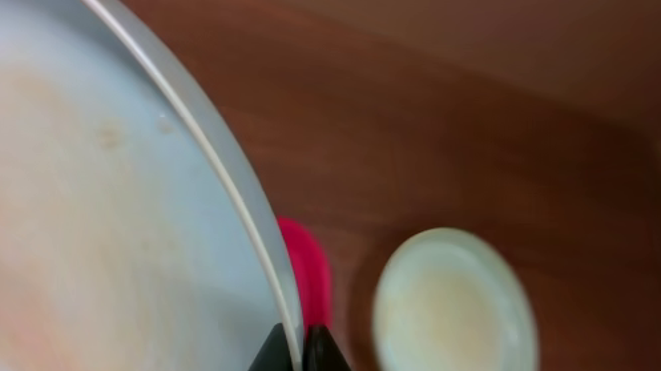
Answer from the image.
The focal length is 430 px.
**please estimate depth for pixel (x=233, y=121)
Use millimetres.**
375 mm

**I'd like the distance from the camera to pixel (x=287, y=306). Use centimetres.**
8.4 cm

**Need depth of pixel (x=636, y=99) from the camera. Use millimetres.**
636 mm

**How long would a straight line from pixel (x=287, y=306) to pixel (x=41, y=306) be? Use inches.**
3.2 in

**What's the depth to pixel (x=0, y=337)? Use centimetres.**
12.5 cm

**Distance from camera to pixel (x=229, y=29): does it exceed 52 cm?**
nope

